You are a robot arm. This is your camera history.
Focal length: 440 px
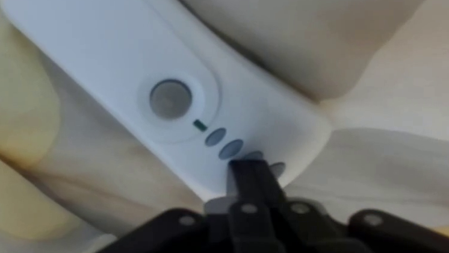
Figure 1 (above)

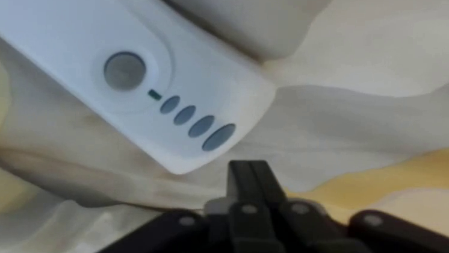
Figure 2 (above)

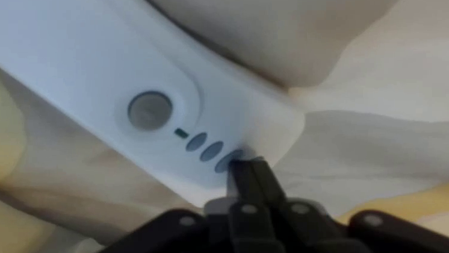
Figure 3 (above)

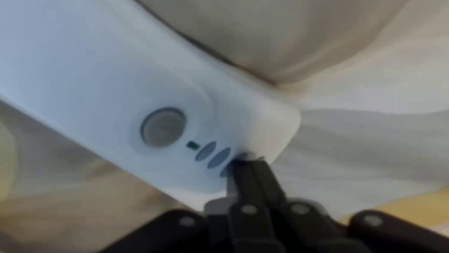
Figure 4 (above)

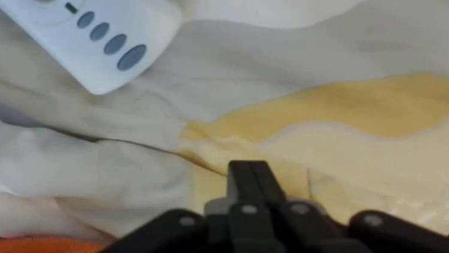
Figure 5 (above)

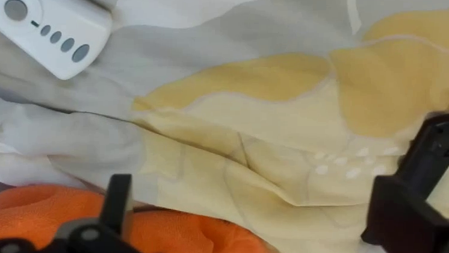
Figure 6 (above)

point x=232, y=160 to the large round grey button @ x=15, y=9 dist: 9.0 inches.
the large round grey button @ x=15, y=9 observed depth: 10.9 inches.
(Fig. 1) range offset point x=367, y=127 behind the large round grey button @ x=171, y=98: 1.1 inches.
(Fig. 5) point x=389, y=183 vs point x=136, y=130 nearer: Point x=136, y=130.
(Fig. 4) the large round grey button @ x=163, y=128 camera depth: 5.2 inches.
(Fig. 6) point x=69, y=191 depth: 14.5 inches.
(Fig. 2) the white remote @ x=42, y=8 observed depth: 5.5 inches.
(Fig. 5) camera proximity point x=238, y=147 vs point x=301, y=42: Point x=301, y=42.
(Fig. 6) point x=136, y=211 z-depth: 16.5 inches.
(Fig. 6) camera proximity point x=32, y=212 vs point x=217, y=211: Point x=32, y=212.
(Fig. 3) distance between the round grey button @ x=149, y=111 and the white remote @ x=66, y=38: 1.4 inches.
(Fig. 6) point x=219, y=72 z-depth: 13.3 inches.
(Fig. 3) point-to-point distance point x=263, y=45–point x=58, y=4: 2.8 inches.
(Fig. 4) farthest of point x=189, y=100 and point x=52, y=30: Point x=189, y=100.
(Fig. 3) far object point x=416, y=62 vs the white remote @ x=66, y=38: Point x=416, y=62.
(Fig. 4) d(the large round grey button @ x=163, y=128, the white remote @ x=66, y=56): 1.4 inches.
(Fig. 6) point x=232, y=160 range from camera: 16.4 inches.
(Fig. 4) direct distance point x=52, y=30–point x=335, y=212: 5.4 inches.
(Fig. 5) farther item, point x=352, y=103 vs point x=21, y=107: Point x=352, y=103.
